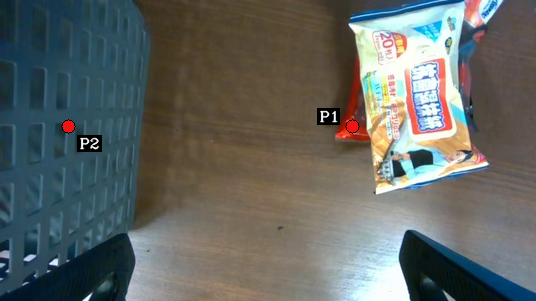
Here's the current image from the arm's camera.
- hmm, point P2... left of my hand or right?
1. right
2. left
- 2
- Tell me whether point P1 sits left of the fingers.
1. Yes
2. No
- 2
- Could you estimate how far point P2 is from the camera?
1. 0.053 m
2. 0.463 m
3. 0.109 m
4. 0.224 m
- 4
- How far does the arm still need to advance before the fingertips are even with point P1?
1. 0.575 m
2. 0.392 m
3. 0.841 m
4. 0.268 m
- 4
